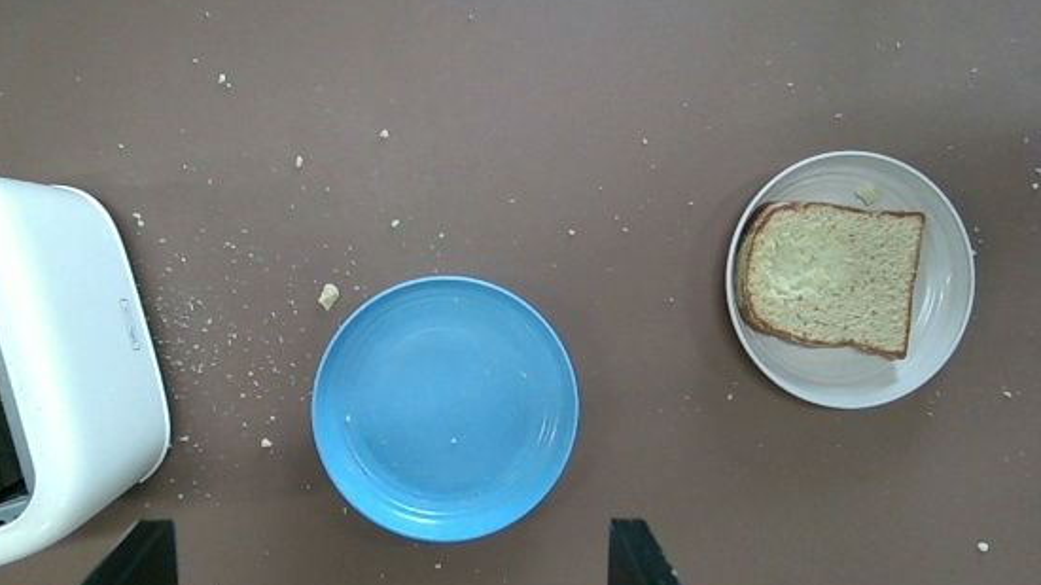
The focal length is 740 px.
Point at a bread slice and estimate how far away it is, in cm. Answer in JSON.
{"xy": [828, 269], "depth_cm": 55.7}
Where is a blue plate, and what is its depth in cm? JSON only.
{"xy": [445, 392], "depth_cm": 56.2}
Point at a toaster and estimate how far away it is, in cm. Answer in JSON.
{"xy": [0, 277], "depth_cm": 39.5}
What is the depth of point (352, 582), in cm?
56.4
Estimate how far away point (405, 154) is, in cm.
56.6
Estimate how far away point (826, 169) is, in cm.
56.8
